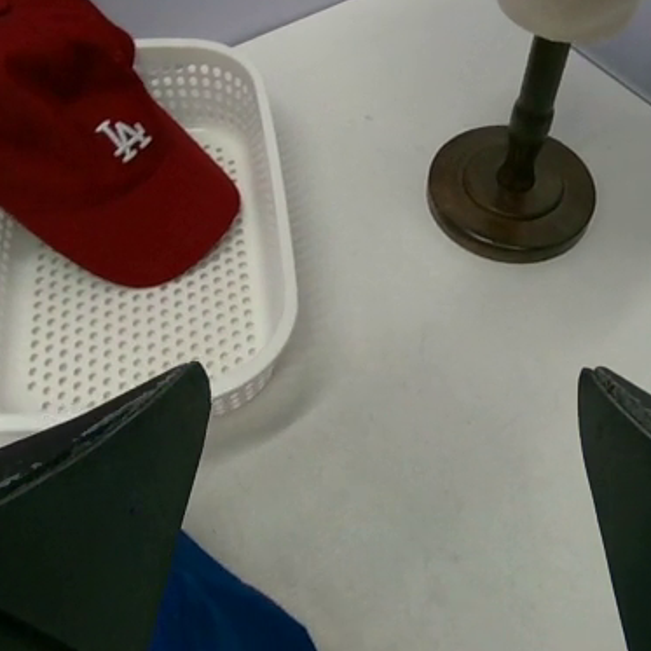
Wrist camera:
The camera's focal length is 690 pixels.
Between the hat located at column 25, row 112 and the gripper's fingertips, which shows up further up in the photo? the hat located at column 25, row 112
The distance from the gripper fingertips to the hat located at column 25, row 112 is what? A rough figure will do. 43 cm
